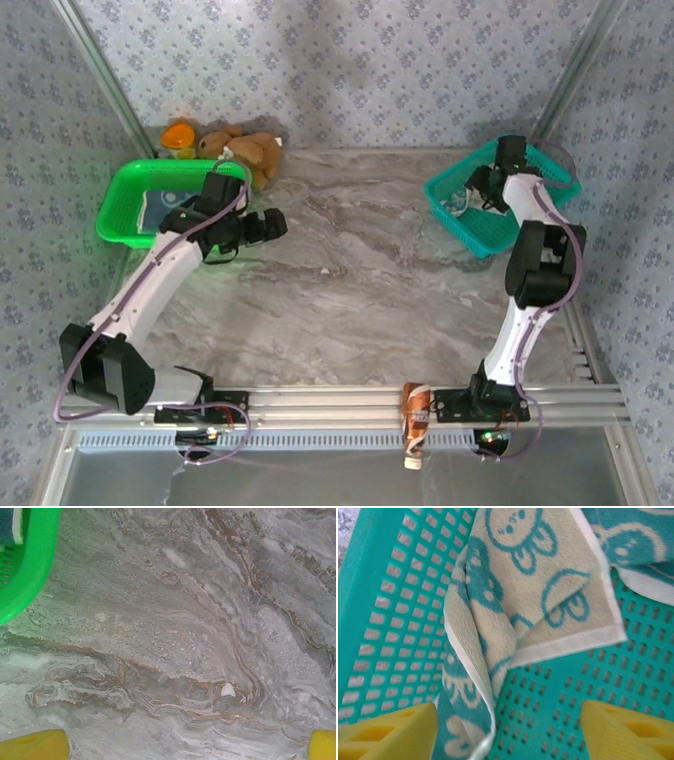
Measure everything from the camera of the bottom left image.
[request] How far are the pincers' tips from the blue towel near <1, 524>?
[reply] I'd put it at 23.1 cm.
